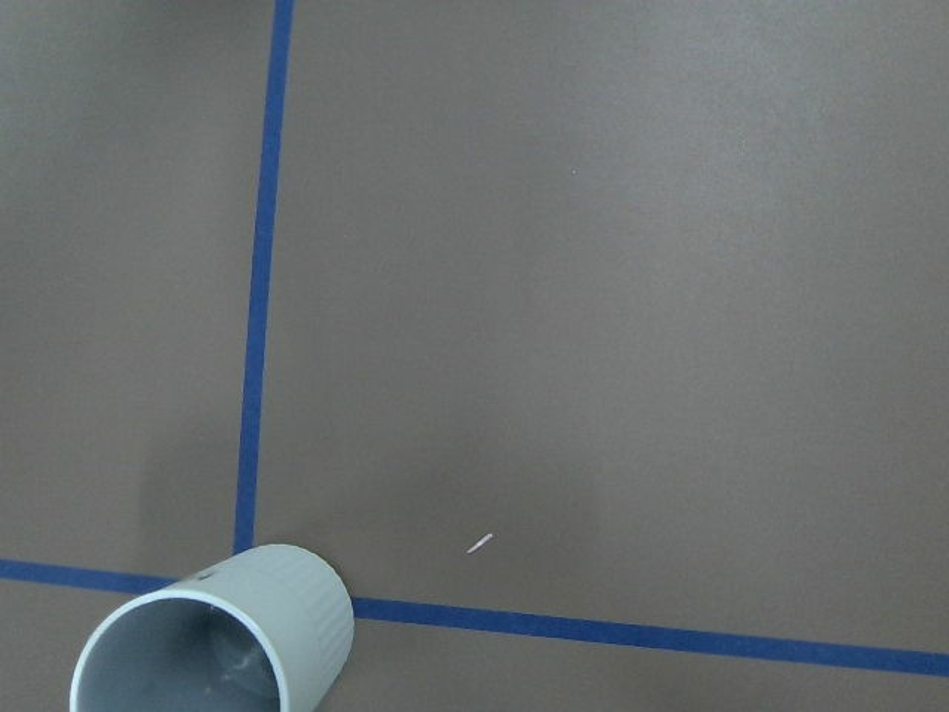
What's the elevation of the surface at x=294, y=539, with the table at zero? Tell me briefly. Its height is 0.0 inches.
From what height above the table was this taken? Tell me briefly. It's 13.3 inches up.
